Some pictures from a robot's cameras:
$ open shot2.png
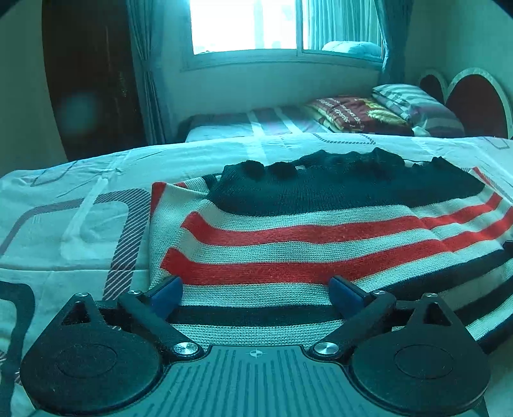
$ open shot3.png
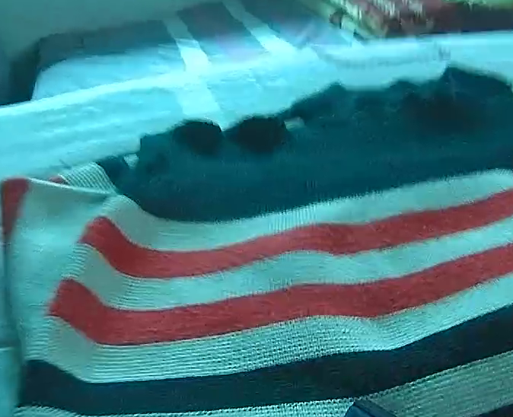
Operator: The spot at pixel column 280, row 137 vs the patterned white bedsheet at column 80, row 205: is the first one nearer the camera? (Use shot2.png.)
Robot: nope
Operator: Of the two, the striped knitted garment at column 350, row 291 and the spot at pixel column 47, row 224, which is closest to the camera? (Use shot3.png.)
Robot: the striped knitted garment at column 350, row 291
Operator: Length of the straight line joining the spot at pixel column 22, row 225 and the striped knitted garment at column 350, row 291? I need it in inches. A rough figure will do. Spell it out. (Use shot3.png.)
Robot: six inches
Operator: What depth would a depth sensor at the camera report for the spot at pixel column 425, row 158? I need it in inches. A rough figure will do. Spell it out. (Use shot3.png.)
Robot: eleven inches
